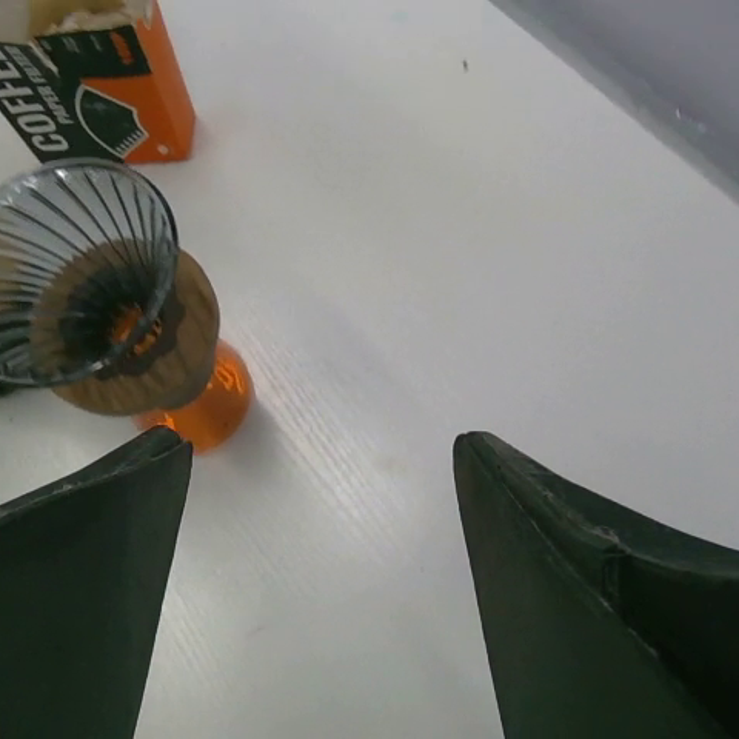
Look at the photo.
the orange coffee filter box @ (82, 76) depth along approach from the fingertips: 358 mm
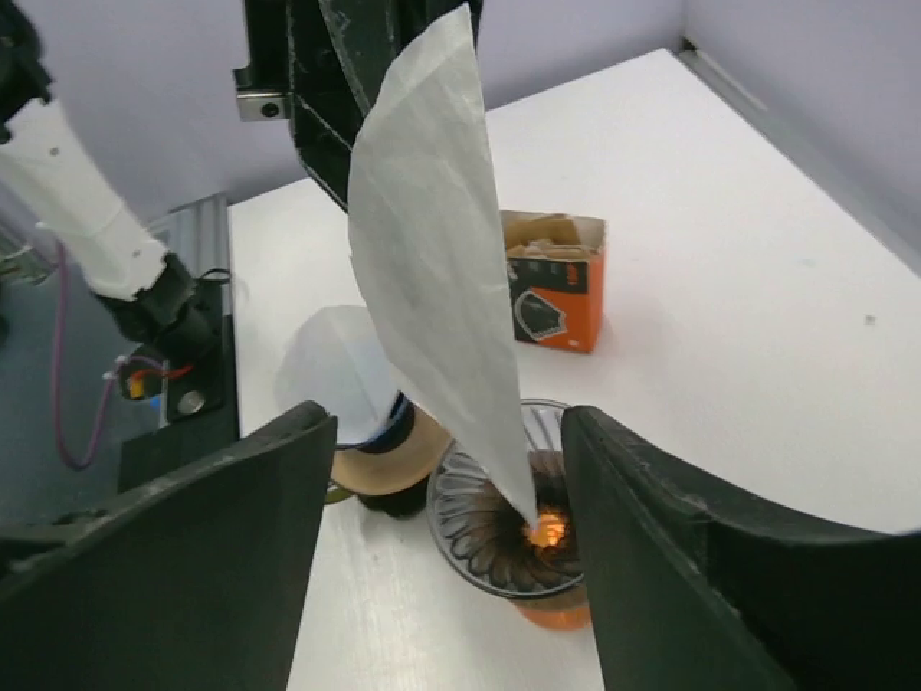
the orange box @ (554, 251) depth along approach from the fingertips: 297 mm
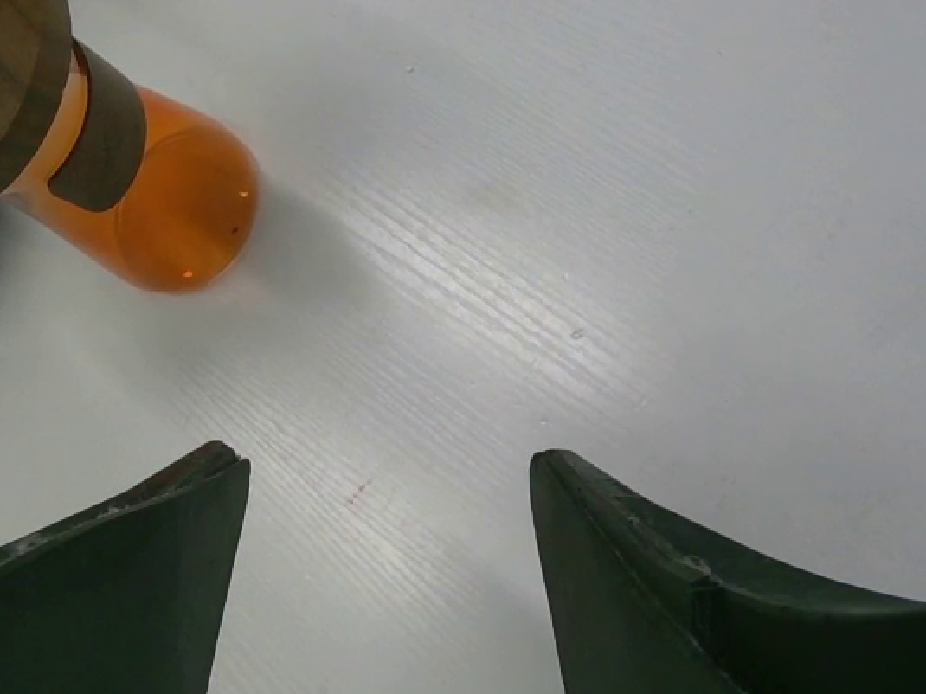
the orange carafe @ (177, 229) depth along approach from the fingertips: 153 mm
